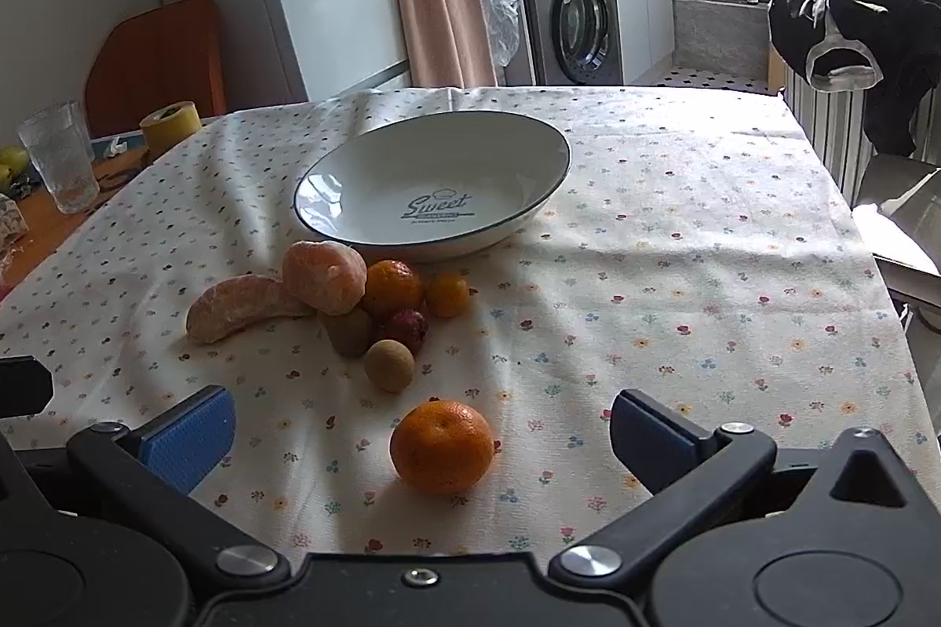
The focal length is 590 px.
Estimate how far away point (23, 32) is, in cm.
114.4
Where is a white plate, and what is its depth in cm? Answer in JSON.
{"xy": [426, 188], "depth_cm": 47.4}
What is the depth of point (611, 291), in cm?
33.5
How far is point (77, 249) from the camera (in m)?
0.524
